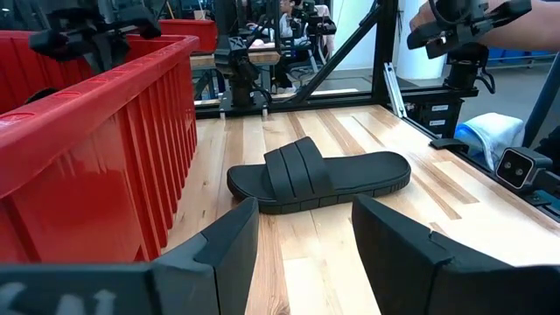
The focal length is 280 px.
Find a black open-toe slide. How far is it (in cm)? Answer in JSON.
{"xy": [302, 182], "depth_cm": 36.1}
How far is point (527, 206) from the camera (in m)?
0.36
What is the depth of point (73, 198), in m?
0.13
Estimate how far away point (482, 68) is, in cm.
80.7
